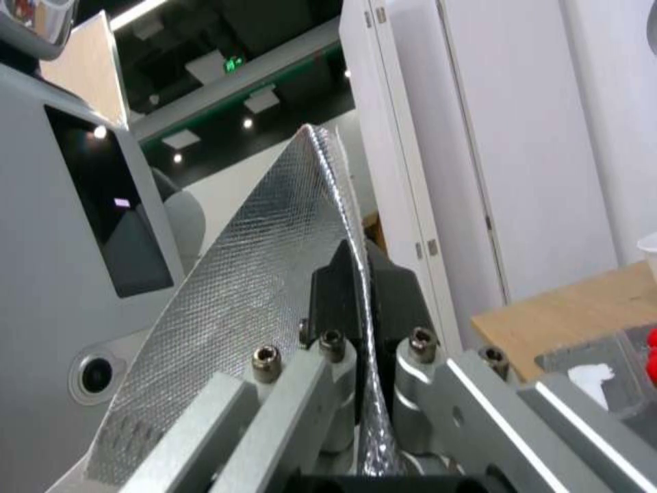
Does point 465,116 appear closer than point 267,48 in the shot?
Yes

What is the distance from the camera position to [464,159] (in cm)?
127.8

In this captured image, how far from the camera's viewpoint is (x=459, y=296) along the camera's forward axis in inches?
51.05

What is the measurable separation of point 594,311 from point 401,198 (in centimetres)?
63.5

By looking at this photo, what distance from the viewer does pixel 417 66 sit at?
1310 mm

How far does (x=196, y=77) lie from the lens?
12.481 feet

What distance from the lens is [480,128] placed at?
1252mm

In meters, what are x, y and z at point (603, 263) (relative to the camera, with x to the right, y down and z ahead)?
(1.013, 0.041, 1.212)

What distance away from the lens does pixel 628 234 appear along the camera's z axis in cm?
116.2

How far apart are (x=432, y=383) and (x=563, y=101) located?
1471 millimetres

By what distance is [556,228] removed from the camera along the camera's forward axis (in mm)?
1230

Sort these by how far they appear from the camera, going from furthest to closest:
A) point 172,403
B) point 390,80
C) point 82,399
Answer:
1. point 390,80
2. point 82,399
3. point 172,403

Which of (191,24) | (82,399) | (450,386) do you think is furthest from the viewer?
(191,24)

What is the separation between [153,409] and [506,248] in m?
1.34

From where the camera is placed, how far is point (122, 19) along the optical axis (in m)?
2.92

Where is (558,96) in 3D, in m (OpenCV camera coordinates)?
(0.846, -0.423, 1.212)

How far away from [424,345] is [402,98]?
1153 mm

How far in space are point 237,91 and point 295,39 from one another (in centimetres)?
79.3

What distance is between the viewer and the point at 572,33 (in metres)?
1.20

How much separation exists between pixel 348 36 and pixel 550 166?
35.58 inches

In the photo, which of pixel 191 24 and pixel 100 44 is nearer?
pixel 100 44

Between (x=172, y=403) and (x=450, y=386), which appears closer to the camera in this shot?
(x=450, y=386)

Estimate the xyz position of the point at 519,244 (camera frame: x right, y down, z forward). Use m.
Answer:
(0.720, -0.013, 1.250)
